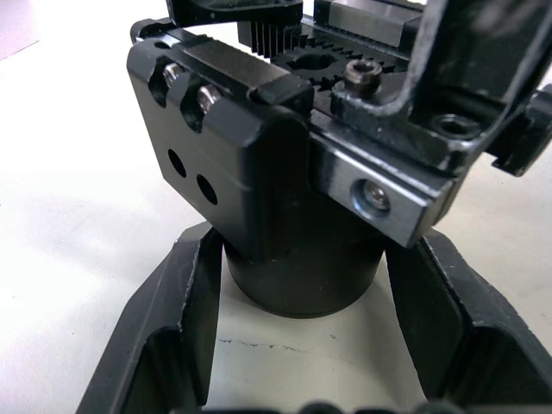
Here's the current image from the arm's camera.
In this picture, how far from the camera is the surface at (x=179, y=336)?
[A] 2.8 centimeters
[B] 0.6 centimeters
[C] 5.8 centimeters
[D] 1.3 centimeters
[C]
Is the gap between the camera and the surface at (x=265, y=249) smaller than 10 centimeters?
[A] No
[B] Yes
[B]
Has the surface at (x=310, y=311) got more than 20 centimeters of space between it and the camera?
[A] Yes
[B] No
[B]
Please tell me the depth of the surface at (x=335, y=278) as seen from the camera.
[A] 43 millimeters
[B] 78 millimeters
[B]
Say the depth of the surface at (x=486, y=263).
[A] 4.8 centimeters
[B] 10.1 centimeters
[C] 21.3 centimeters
[B]
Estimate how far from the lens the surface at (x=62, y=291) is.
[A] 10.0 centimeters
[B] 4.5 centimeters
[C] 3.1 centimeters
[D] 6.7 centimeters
[A]
